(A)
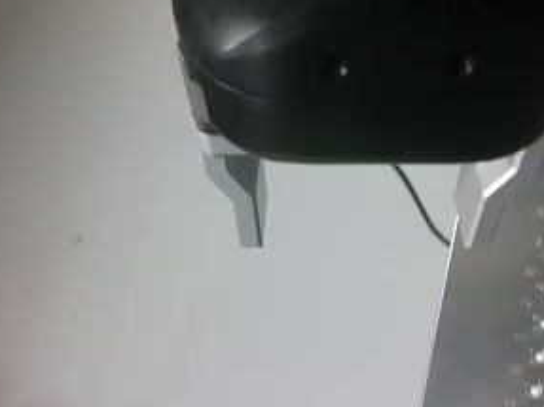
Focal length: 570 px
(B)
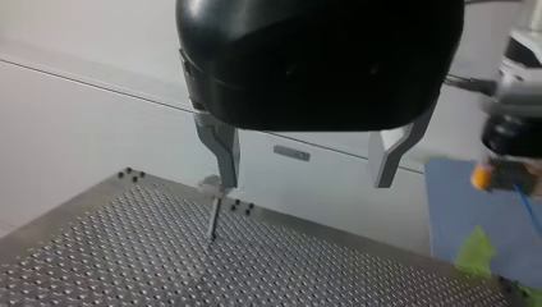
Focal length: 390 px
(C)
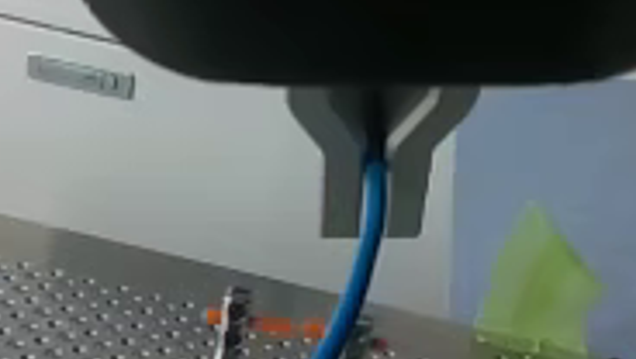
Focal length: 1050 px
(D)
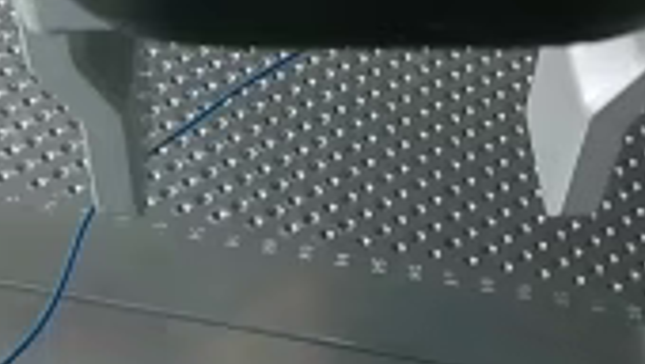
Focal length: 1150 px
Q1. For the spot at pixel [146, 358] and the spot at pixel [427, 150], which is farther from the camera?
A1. The spot at pixel [427, 150]

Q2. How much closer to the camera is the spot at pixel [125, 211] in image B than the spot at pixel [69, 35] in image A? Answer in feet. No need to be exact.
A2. 3 feet

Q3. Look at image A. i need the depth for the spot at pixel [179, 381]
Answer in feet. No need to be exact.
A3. 4 feet

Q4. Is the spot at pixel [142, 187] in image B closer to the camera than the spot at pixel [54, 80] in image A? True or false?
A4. True

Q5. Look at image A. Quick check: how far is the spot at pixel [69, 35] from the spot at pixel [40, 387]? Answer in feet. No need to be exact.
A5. 3 feet

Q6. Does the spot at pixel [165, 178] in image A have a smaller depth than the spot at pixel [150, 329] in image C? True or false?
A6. False

